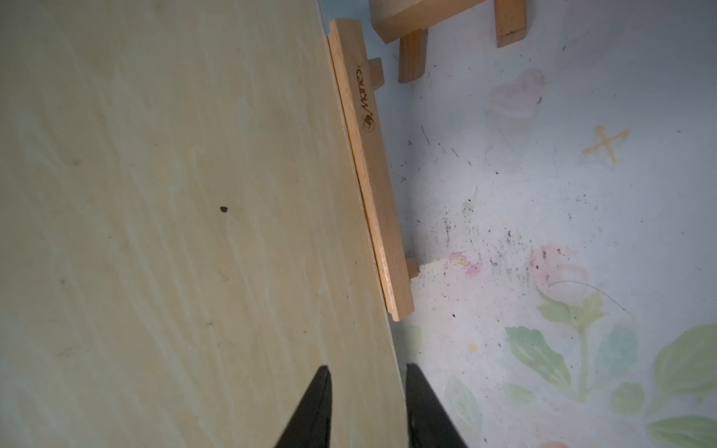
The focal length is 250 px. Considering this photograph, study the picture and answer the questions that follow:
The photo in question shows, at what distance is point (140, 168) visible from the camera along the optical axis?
0.360ft

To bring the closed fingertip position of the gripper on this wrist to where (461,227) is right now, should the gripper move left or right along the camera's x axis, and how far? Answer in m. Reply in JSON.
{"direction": "right", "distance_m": 0.088}

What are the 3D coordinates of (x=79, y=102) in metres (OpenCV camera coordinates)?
(-0.111, -0.047, 0.099)

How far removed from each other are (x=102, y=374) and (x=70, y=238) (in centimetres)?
5.4

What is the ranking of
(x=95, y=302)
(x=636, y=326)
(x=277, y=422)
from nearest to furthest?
1. (x=95, y=302)
2. (x=277, y=422)
3. (x=636, y=326)

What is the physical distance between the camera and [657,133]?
0.531ft

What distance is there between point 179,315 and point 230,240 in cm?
3.9

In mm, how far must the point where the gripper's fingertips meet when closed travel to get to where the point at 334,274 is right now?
76

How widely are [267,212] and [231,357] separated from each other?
2.94 inches

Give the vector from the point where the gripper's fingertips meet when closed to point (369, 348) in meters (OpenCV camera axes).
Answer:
(0.006, 0.030, 0.090)

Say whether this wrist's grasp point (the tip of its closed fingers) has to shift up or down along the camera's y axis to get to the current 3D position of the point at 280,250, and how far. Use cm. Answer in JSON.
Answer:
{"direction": "up", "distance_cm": 4.0}

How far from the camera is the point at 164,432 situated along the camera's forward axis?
0.117 meters

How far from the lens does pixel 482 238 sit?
0.703 feet

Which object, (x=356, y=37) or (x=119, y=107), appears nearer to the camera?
(x=119, y=107)

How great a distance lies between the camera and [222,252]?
130 mm

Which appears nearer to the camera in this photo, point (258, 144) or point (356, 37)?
point (258, 144)

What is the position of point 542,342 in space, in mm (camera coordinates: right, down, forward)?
(144, 82, 199)

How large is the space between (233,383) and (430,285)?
172mm

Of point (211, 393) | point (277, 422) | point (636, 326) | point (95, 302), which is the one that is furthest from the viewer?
point (636, 326)

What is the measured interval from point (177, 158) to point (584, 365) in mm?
291

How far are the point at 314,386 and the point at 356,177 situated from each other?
0.124m

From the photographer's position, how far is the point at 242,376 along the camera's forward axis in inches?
5.37

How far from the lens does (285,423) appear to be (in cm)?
15.4

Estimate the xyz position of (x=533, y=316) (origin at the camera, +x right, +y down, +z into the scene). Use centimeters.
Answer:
(13.8, 6.4, 20.1)

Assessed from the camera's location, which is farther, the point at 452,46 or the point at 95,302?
the point at 452,46

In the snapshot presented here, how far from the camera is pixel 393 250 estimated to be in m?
0.185

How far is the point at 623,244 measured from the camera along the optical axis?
0.173m
